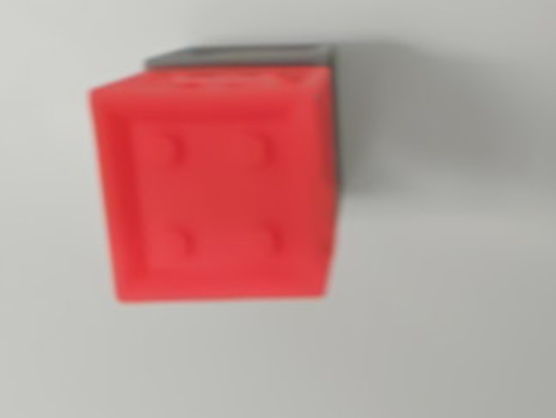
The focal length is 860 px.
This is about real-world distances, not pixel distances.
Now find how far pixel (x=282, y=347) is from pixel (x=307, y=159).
Approximately 0.139 m
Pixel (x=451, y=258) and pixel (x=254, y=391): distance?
Approximately 0.094 m
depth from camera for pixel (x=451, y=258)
Approximately 0.320 m
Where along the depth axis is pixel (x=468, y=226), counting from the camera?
Approximately 0.317 m
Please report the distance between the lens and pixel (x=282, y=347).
Approximately 0.337 m
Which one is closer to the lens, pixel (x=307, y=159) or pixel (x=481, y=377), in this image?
Pixel (x=307, y=159)
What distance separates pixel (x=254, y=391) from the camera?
Approximately 0.343 m
